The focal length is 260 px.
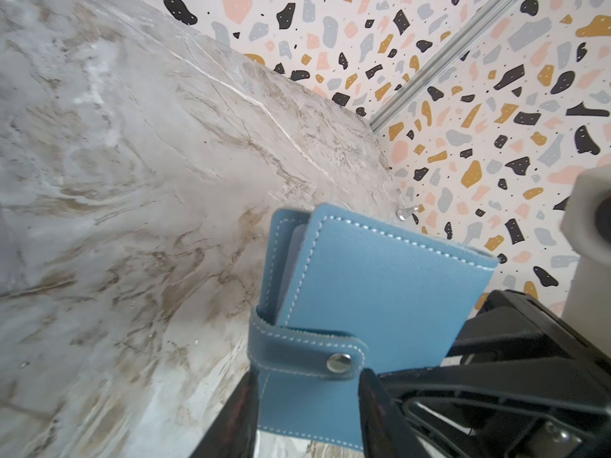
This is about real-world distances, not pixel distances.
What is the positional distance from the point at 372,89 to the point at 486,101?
26.7 centimetres

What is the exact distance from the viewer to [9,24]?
0.238m

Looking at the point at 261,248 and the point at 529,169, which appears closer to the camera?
the point at 261,248

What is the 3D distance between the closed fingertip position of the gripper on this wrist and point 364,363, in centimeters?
2.3

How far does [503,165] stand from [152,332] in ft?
2.373

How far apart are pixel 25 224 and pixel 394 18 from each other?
664mm

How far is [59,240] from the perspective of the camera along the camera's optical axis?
0.192 metres

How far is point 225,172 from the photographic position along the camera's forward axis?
32.3 centimetres

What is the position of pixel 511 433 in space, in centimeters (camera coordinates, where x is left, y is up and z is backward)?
(-7.9, -7.4, -9.5)

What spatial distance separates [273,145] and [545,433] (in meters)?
0.397

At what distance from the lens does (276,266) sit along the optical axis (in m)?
0.098

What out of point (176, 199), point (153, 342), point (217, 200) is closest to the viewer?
point (153, 342)

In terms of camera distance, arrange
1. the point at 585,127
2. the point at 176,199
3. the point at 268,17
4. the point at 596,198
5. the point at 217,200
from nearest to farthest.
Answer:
1. the point at 596,198
2. the point at 176,199
3. the point at 217,200
4. the point at 268,17
5. the point at 585,127

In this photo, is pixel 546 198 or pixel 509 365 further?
pixel 546 198

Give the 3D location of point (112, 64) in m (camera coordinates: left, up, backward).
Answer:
(0.209, 0.167, -0.288)

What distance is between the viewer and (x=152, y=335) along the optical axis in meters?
0.202

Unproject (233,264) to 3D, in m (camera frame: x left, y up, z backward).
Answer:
(0.077, -0.036, -0.275)

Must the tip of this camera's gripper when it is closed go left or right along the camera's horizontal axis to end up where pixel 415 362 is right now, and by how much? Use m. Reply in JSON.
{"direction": "right", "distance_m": 0.042}

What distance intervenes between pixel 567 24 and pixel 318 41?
494 millimetres

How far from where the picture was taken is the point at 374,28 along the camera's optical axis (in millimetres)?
549

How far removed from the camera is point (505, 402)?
9.2 cm

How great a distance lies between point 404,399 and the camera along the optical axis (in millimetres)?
98

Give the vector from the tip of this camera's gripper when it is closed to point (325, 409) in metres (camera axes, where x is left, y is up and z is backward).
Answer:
(-0.007, -0.019, -0.014)

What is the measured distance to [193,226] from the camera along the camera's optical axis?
26.4cm

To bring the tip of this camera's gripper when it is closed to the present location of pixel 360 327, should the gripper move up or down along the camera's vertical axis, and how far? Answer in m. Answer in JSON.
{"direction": "up", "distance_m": 0.019}

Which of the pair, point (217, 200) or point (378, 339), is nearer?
point (378, 339)

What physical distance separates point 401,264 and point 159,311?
0.204 meters
